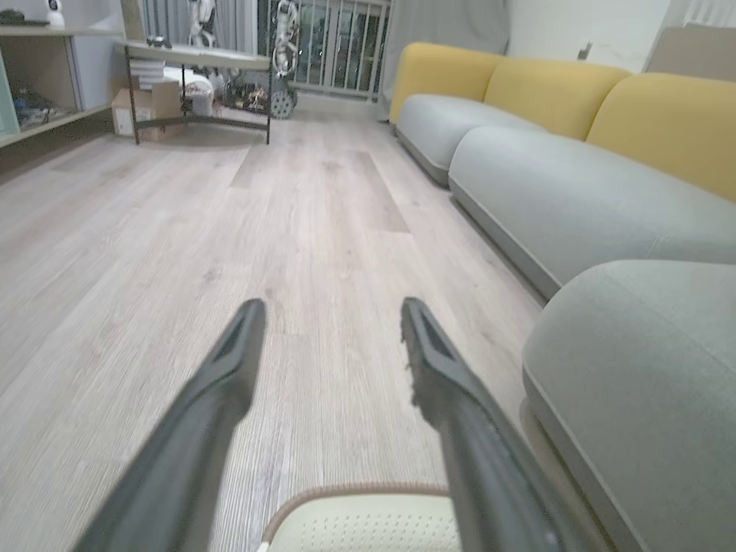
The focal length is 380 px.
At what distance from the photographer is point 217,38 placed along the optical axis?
287.1cm

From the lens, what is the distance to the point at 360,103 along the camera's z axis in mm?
3543

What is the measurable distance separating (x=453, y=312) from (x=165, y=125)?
1.844 metres

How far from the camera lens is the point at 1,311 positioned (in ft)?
2.433

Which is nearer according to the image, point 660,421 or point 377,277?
point 660,421

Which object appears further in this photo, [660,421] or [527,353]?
[527,353]

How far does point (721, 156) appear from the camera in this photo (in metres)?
1.172

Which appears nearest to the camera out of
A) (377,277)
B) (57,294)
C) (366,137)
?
(57,294)

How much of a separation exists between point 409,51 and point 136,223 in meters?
2.334

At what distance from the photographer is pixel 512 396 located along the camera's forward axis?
0.789 metres

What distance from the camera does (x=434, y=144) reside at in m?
1.941

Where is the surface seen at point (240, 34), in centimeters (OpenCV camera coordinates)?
(-108.8, -206.4, 303.8)

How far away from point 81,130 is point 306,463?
2.250 m

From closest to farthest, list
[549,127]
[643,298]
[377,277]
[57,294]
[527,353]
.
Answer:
[643,298]
[527,353]
[57,294]
[377,277]
[549,127]

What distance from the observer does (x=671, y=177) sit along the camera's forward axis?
1.203m

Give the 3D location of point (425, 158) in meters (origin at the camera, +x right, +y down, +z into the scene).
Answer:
(0.310, -0.640, 2.034)

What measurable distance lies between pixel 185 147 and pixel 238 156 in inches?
11.29

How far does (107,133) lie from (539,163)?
7.036ft

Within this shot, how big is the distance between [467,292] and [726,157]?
36.09 inches

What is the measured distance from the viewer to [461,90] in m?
2.663

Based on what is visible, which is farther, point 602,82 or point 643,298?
point 602,82

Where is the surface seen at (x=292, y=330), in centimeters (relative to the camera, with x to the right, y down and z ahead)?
(-17.4, 12.3, 85.3)

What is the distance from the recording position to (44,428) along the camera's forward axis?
0.556 m
